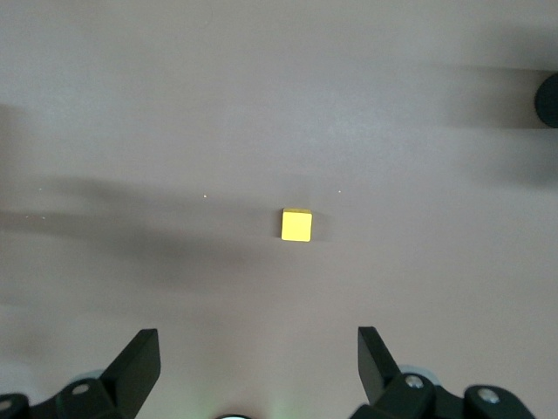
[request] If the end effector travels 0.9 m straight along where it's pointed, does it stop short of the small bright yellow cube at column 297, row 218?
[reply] nope
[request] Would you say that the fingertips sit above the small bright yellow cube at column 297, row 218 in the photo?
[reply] nope
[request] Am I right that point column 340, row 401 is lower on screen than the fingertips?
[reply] yep
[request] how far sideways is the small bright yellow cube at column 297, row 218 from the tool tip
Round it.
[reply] right 4 cm
